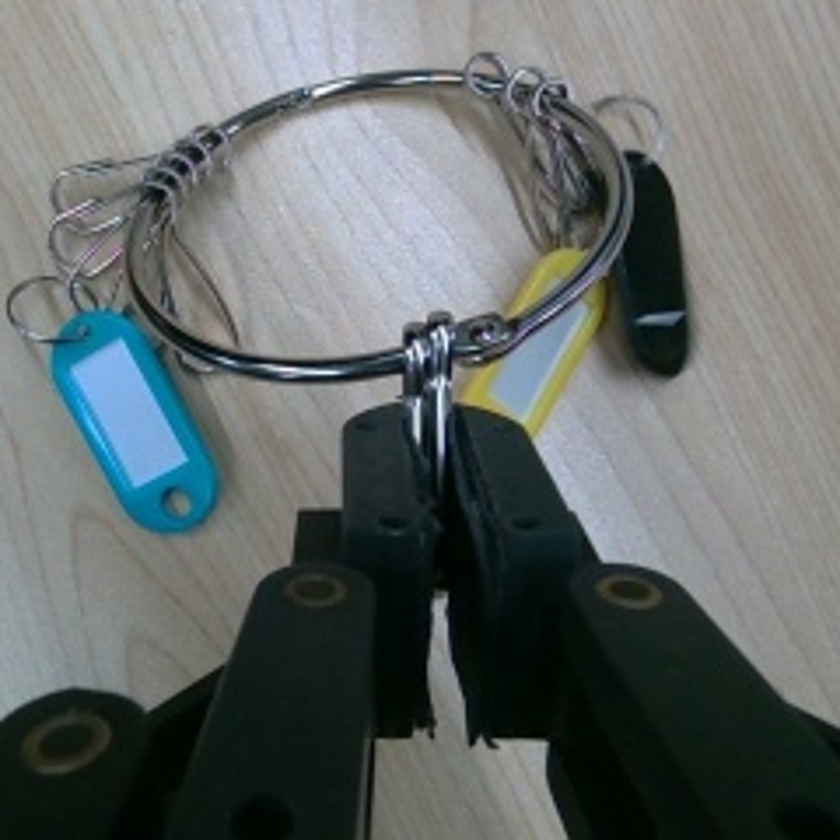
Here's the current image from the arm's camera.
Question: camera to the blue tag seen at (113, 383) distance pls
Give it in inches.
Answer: Approximately 5.6 in.

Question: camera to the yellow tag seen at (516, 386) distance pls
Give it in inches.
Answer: Approximately 5.9 in.

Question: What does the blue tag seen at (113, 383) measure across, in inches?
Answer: Somewhere near 0.7 in.

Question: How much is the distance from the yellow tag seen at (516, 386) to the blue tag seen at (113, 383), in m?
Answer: Straight line: 0.077 m.

